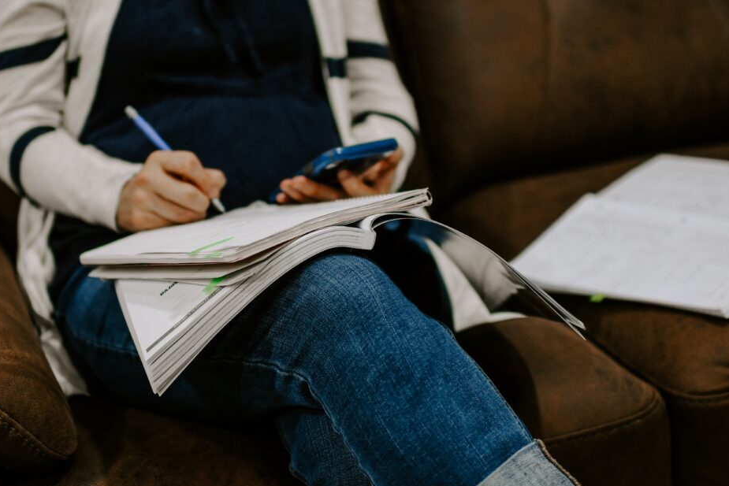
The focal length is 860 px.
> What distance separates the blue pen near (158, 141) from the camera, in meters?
0.832 meters
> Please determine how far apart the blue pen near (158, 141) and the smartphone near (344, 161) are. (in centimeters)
19.6 centimeters
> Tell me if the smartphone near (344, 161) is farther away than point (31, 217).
No
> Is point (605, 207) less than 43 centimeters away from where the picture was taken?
No
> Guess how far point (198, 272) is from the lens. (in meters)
0.627 meters
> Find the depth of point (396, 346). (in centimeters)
59.5 centimeters
